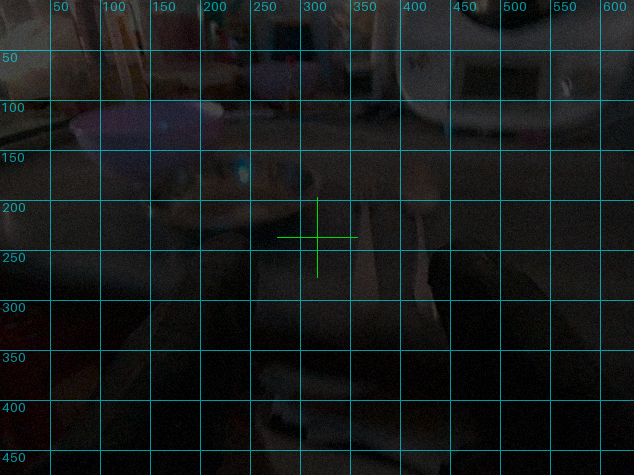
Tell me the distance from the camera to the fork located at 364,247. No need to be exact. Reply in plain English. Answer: Its depth is about 28 cm.
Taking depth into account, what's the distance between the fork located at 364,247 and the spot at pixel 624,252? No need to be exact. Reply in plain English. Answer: They're about 18 cm apart.
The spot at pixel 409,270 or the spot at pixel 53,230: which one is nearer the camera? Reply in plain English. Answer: I'd say the spot at pixel 409,270.
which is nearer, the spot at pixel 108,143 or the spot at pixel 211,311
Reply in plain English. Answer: The spot at pixel 211,311.
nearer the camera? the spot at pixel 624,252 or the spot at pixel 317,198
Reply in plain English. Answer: the spot at pixel 624,252
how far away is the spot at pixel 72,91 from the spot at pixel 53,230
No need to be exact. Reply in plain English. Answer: 42 cm or so.
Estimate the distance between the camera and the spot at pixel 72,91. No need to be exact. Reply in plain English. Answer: That's 64 cm.
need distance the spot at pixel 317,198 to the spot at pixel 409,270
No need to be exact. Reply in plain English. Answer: Straight line: 12 cm.
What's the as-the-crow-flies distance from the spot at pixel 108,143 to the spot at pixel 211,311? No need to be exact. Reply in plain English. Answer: 32 cm or so.
